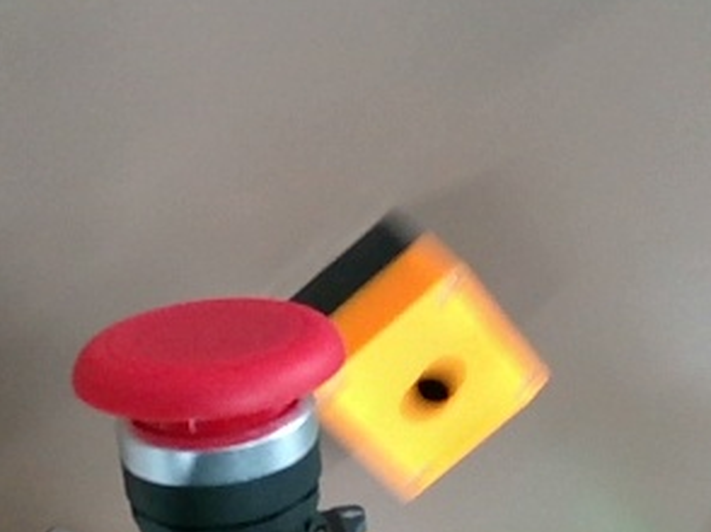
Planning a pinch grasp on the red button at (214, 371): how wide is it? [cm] 4.0 cm
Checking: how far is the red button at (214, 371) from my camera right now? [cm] 13.1 cm
